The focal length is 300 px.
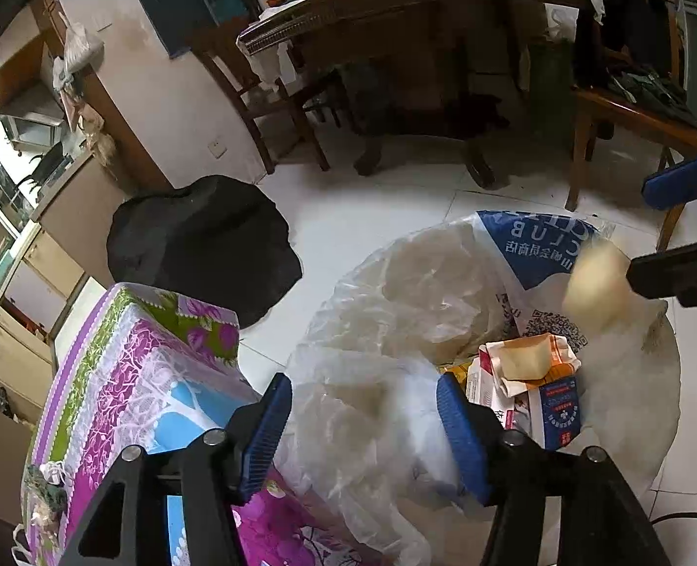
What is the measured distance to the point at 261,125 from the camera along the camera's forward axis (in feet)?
4.813

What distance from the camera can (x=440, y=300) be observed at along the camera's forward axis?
261mm

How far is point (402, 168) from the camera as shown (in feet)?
3.832

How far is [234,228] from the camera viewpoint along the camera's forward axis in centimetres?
106.4

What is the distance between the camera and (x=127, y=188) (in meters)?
1.184

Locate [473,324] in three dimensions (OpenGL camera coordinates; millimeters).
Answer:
(124, -40, -280)

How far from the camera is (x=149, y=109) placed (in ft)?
3.130

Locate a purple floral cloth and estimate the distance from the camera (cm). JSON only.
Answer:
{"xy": [134, 359], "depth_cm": 22.1}

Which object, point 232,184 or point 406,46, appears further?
point 232,184

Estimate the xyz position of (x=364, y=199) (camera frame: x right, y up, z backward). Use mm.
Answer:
(59, 318, -1118)

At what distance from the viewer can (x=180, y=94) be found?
105.3 cm

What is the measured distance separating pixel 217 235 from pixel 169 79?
0.870m

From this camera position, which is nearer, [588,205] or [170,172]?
[588,205]

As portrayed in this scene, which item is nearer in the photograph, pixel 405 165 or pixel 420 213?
pixel 420 213

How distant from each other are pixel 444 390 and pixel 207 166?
1.550m

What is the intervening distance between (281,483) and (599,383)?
0.242m

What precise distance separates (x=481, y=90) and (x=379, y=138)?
0.748 m

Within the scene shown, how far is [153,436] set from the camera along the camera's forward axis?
0.543ft
